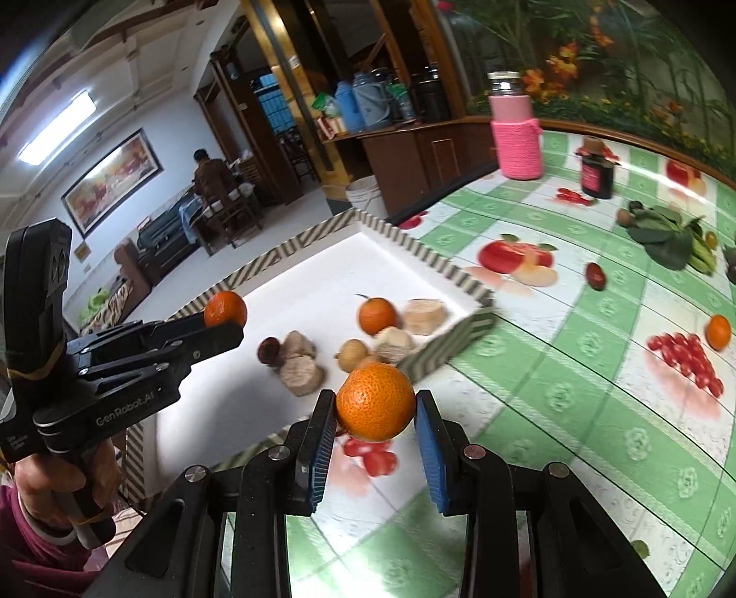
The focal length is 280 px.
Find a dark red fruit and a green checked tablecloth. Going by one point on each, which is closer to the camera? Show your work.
Dark red fruit: pixel (268, 349), depth ≈ 23.0 cm
Green checked tablecloth: pixel (599, 442), depth ≈ 12.1 cm
Comparison: 12.1 < 23.0
Closer: green checked tablecloth
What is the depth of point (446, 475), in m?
0.070
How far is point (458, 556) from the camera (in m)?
0.110
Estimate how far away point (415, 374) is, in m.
0.186
